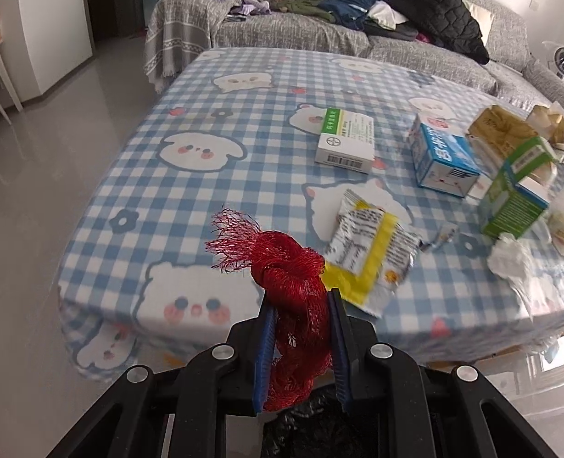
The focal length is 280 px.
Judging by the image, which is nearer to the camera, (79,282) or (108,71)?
(79,282)

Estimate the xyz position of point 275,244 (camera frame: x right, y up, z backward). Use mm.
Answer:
(-3, -7, -125)

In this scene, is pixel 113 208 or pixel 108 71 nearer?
pixel 113 208

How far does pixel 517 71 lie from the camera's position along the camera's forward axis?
1.209 m

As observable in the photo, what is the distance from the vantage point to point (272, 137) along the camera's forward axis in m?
0.324

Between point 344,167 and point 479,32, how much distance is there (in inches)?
59.79

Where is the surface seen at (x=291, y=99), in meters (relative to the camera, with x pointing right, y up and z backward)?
(0.011, 0.192, -0.389)

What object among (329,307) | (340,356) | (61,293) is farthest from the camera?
(61,293)

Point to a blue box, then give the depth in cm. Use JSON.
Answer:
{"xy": [442, 156], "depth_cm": 25.8}

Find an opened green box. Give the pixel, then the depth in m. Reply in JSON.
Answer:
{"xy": [516, 191], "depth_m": 0.197}

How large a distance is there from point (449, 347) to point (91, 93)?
2437mm

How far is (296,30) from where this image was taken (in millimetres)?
902

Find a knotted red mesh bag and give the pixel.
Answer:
(291, 294)

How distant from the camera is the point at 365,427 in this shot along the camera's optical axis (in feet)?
1.533

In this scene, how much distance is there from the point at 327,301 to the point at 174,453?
0.081 metres

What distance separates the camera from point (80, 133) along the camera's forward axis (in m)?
1.299

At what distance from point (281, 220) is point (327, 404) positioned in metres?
0.263

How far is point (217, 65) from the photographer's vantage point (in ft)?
1.552

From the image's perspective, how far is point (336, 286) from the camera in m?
0.200

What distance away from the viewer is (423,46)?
0.949 meters
